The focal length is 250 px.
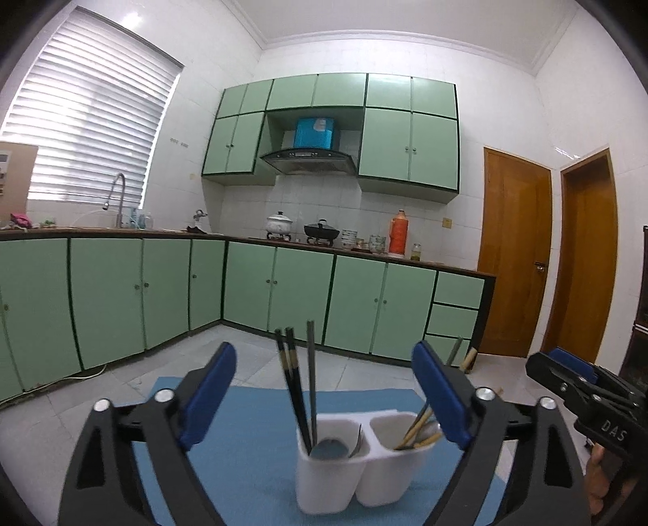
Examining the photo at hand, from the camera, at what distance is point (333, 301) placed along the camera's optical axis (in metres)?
1.794

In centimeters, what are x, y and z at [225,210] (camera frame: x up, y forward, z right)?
(72.5, 255.0, -109.4)

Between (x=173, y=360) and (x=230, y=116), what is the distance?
87.55 inches

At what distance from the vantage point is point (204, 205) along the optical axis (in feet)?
7.444

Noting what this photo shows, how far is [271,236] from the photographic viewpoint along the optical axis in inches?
83.02

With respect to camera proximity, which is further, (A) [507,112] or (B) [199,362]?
(A) [507,112]

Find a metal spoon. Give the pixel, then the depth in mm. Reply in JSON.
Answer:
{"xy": [332, 450], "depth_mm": 183}

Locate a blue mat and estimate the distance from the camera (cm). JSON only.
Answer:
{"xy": [250, 437], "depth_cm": 31.9}

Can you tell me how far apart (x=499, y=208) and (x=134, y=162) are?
3.151 m

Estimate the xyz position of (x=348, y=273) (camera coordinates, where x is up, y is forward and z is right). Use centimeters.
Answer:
(1.7, 174.2, 17.2)

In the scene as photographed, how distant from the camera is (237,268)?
1969mm

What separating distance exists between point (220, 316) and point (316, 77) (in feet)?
7.628

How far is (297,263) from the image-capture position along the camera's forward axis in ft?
6.017

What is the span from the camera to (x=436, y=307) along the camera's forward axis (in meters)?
1.604

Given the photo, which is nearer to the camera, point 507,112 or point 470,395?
point 470,395

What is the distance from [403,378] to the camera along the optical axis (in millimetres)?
1535

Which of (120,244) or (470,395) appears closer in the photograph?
(470,395)

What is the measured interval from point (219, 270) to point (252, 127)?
1.332 metres

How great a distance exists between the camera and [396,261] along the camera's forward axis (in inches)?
64.82
